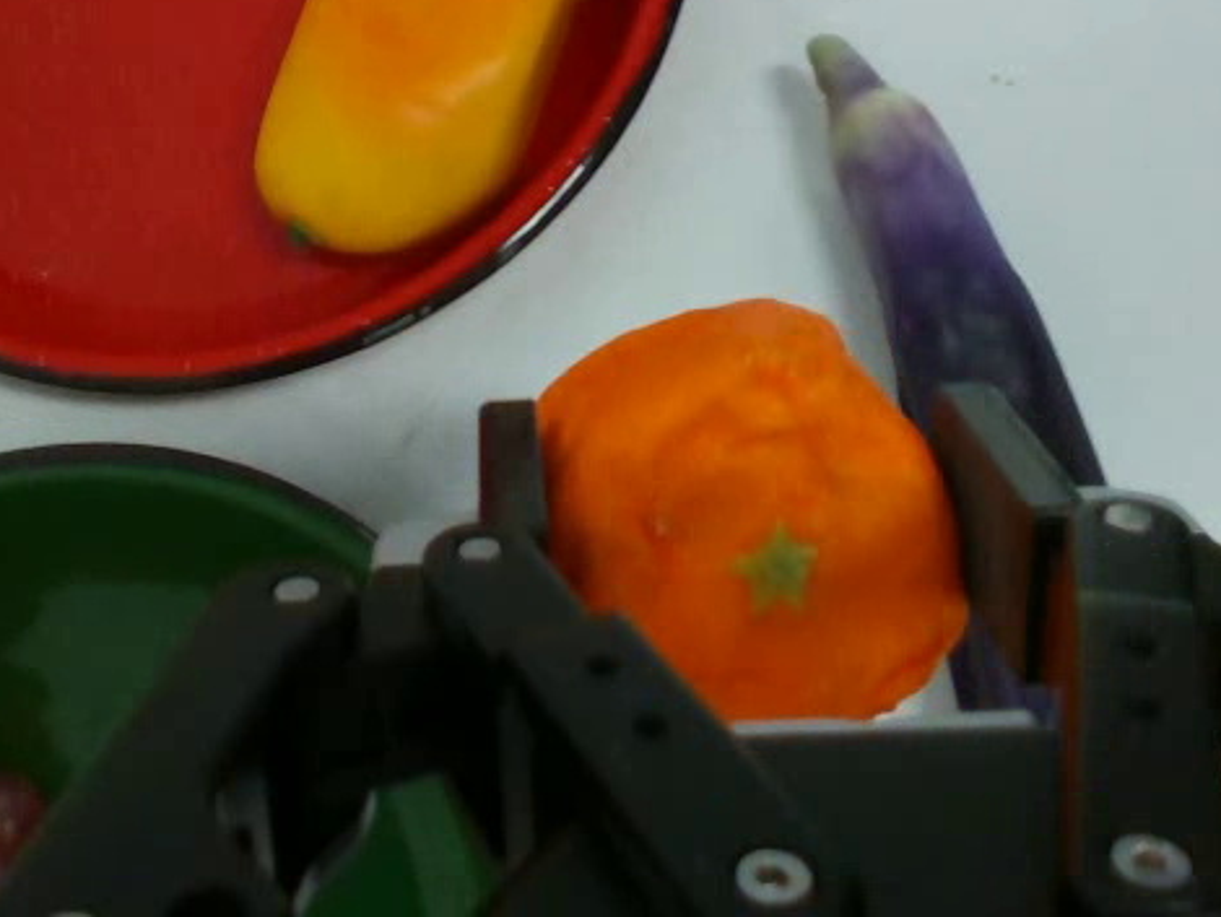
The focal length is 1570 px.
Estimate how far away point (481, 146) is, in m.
0.345
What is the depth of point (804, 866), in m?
0.091
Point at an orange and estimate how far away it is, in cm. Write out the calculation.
Location: (757, 505)
Opposite edges: (612, 341), (897, 702)
Apparent size = sqrt((897 - 612)^2 + (702 - 341)^2) = 460 px
True size: about 5.4 cm
Depth = focal length * true size / apparent size = 1570 * 5.4 / 460 = 18.4 cm
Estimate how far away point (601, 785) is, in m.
0.100
